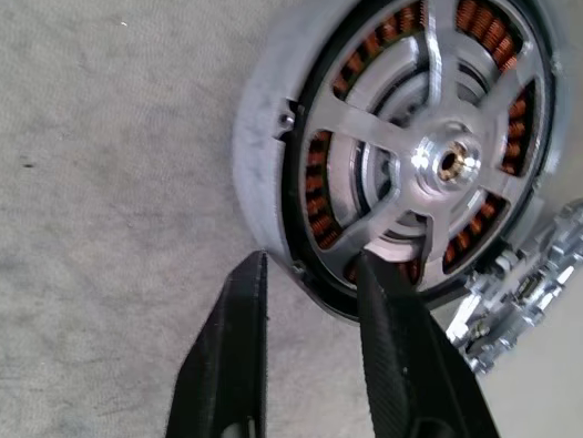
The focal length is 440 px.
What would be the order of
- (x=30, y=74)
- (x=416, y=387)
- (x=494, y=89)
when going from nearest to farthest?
1. (x=416, y=387)
2. (x=30, y=74)
3. (x=494, y=89)

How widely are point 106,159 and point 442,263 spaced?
0.318 ft

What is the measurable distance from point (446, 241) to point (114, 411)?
106 millimetres

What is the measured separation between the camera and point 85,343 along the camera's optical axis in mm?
112

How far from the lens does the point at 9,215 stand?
0.092m

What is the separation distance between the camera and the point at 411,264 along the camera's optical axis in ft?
0.406

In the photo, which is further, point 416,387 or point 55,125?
point 55,125

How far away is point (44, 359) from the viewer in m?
0.108

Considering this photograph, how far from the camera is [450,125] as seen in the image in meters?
0.106

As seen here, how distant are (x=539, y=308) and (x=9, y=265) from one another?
171 millimetres

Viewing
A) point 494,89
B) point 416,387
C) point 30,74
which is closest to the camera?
point 416,387

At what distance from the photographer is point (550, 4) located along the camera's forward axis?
0.392 ft

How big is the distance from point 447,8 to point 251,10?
0.046 m

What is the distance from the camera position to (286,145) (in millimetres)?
92

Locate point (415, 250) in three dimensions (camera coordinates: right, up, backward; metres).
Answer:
(0.034, -0.008, -0.122)

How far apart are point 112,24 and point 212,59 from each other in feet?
0.079

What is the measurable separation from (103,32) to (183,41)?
0.018 metres

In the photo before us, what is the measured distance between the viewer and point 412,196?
0.359 feet

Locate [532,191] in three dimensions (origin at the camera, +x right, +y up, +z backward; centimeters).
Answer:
(7.4, 0.9, -13.8)

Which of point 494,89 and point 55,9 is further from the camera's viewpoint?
point 494,89

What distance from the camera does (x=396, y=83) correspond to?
101 mm

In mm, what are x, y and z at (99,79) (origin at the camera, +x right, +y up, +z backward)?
(-43, 31, -93)
